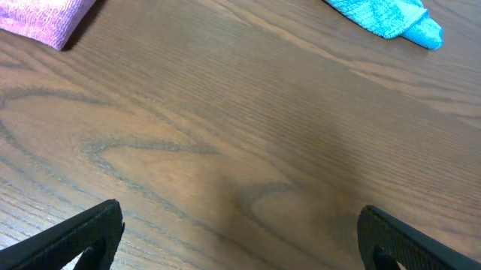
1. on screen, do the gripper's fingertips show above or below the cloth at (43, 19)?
The gripper's fingertips appear below the cloth at (43, 19) in the frame.
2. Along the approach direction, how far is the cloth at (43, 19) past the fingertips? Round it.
Still 18cm.
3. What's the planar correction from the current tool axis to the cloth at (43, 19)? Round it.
Go 19cm to the left and 7cm up.
